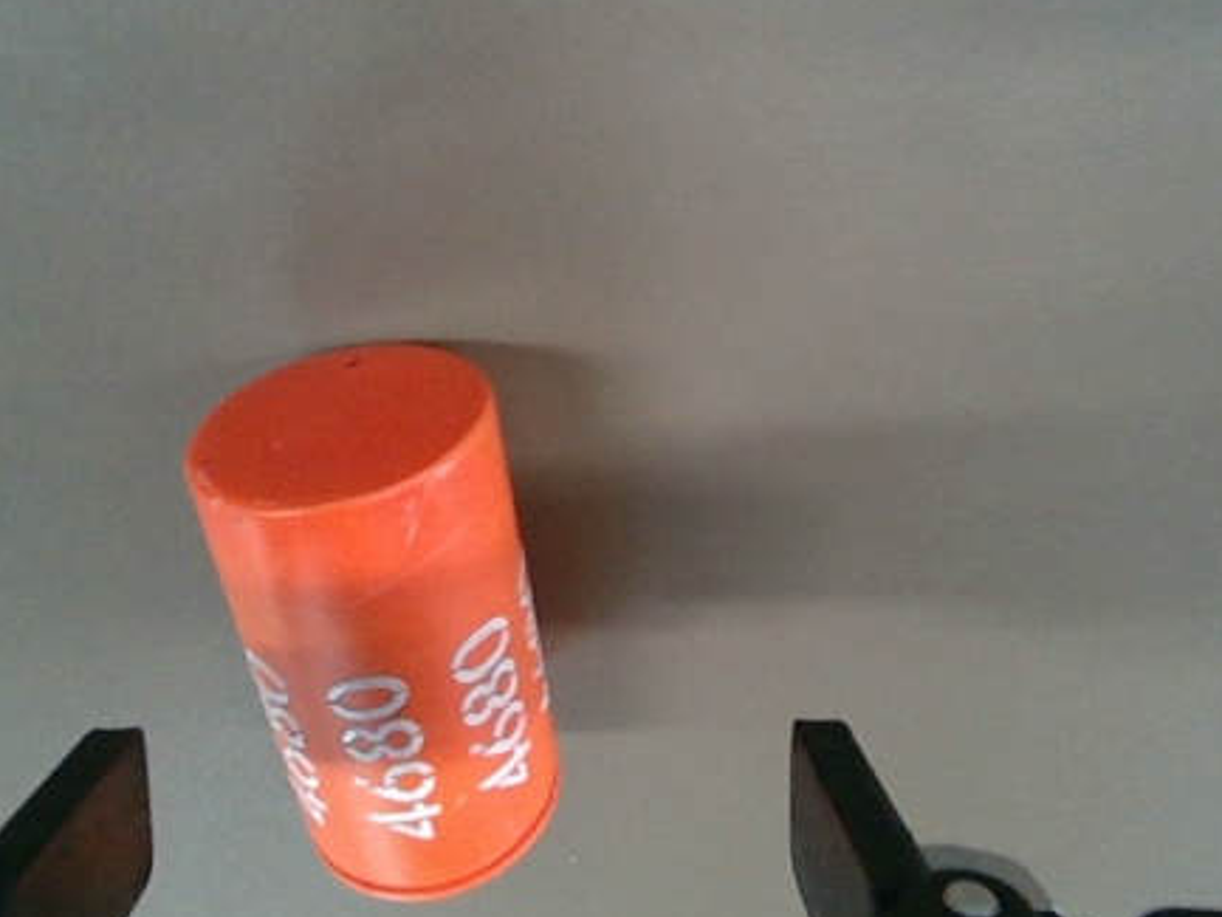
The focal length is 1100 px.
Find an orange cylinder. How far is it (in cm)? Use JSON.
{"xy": [351, 492], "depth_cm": 14.6}
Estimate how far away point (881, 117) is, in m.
0.153
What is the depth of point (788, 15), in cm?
14.8
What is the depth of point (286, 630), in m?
0.154
